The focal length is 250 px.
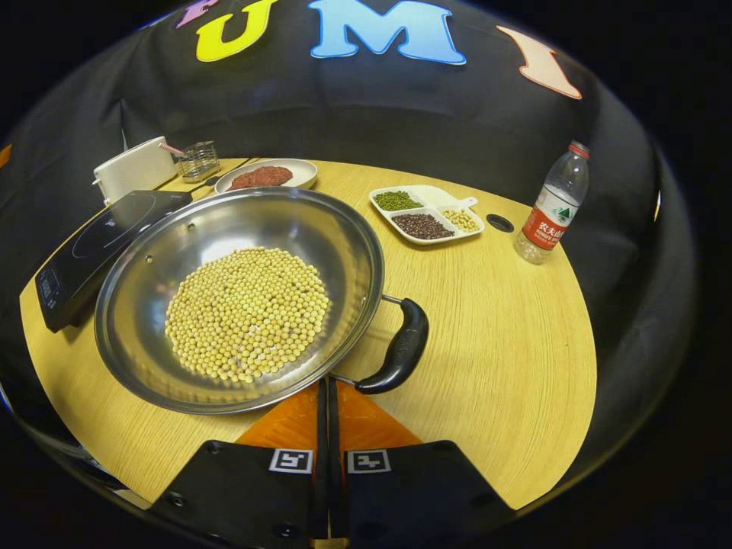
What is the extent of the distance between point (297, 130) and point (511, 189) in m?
0.58

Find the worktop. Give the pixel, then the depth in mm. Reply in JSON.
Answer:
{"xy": [494, 344], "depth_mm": 226}

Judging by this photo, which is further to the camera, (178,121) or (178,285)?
(178,121)

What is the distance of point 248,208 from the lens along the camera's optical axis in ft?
0.84

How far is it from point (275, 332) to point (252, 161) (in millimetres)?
627

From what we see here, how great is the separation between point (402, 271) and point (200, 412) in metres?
0.26

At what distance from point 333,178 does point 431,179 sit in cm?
22.3

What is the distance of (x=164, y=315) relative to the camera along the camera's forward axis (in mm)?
187

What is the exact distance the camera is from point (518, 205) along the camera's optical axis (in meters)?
0.47

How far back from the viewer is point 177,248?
0.732 feet

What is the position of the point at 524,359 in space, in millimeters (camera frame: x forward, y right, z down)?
(212, 177, 100)

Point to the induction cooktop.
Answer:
(103, 235)

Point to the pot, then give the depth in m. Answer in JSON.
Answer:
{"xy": [239, 297], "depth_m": 0.219}

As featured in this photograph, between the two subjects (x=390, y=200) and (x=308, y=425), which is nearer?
(x=308, y=425)

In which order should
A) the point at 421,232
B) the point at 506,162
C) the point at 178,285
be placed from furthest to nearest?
the point at 506,162 → the point at 421,232 → the point at 178,285

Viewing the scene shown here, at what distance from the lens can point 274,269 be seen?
0.25 metres

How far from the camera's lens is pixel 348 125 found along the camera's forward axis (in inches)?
19.94

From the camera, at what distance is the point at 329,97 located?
17.78 inches

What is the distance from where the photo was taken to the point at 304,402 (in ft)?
0.36

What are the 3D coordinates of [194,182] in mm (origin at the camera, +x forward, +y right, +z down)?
(471, -426, -276)
